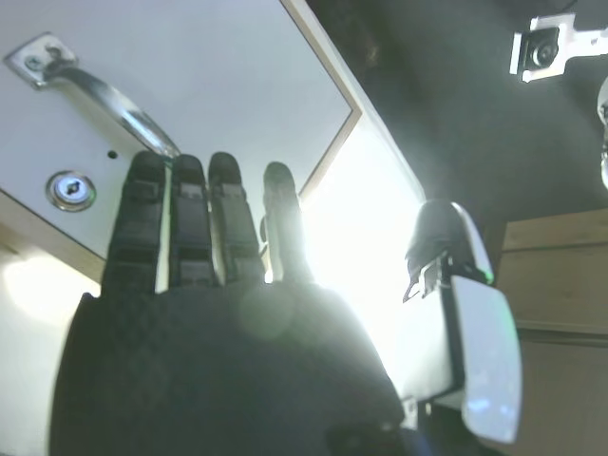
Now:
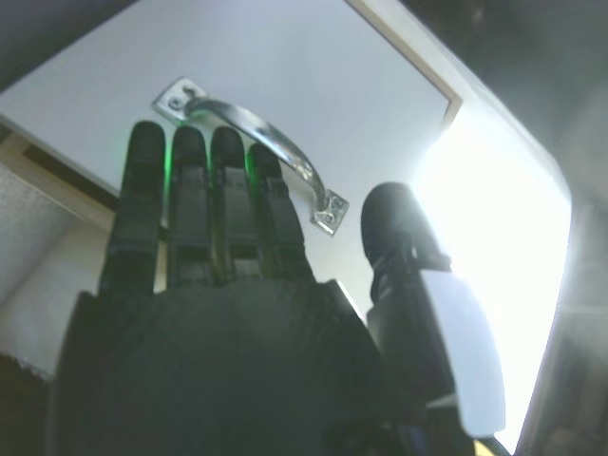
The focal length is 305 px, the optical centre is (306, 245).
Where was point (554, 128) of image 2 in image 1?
[425, 160]
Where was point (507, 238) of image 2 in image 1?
[382, 248]
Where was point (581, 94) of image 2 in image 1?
[447, 136]
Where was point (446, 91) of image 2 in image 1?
[349, 100]
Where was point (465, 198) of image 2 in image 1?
[351, 206]
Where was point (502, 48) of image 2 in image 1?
[394, 83]
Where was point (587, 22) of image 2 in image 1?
[458, 78]
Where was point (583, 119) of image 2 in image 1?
[446, 157]
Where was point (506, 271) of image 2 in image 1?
[379, 276]
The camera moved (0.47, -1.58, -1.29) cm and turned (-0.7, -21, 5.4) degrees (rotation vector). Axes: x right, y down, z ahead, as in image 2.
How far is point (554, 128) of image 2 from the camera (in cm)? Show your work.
In image 1: (425, 160)
Lens distortion: too large to triangulate
Depth by eye ~ 70.8 cm
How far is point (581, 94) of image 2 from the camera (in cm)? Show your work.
In image 1: (447, 136)
Lens distortion: too large to triangulate
Depth by eye ~ 63.5 cm
